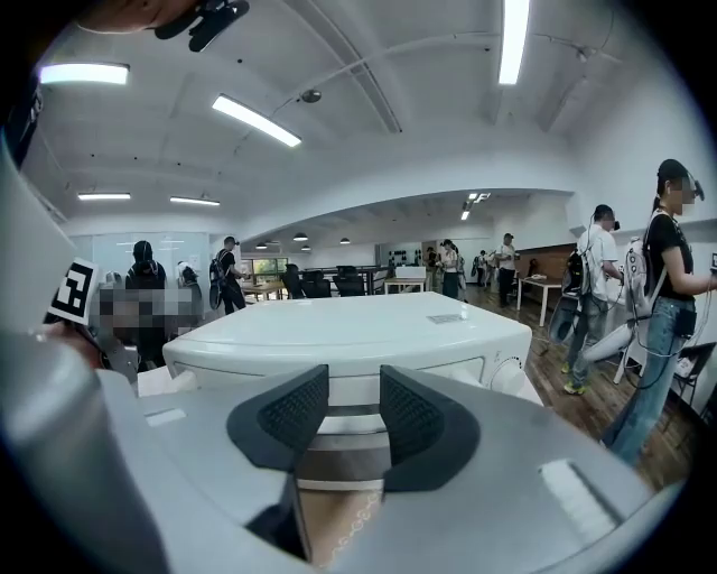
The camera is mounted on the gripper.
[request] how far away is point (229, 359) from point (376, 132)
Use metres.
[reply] 3.68 m
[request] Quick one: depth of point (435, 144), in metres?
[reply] 2.09 m
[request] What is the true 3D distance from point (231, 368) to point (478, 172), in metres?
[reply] 3.13 m
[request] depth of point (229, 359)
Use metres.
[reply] 0.13 m
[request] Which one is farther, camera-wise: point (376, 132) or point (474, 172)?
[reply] point (376, 132)
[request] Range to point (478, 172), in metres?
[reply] 1.90 m
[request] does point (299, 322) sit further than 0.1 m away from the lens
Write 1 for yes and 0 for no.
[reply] 1
